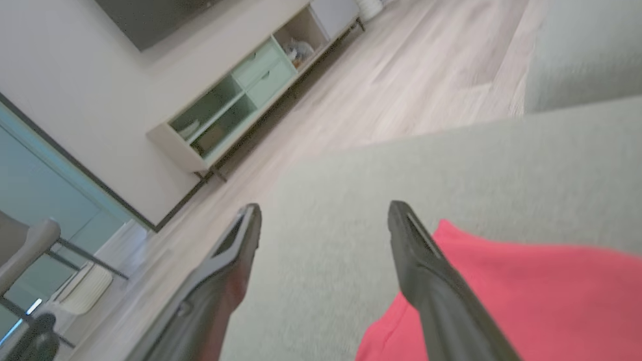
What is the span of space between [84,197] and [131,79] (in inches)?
40.07

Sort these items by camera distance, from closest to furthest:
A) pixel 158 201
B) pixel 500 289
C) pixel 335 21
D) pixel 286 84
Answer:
pixel 500 289 → pixel 158 201 → pixel 286 84 → pixel 335 21

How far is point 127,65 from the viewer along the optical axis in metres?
1.92

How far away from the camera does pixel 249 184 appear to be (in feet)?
5.74

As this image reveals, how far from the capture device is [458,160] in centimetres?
31.5

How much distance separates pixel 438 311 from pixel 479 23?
177.2cm

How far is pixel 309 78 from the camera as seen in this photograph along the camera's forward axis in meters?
2.74

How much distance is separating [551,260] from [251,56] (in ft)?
7.28

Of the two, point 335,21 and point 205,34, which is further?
point 335,21

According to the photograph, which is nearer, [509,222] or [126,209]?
[509,222]

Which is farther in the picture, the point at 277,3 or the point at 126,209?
the point at 277,3

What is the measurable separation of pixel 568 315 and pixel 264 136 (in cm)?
222.1

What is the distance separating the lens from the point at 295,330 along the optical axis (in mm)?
268

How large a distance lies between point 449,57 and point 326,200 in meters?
1.29

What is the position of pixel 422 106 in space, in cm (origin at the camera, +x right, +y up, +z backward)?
(39.1, 28.4, -123.7)

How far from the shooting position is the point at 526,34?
3.859 ft

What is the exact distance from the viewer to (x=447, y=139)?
1.177 feet

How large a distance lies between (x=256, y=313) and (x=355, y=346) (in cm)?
13.0

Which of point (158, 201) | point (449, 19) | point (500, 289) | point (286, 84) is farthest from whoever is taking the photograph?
point (286, 84)

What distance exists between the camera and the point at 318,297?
28.1cm

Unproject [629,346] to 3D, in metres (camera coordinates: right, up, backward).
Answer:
(0.109, -0.059, -0.107)

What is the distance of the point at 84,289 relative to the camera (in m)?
1.85

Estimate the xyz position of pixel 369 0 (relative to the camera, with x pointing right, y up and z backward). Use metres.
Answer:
(0.445, 1.661, -2.962)
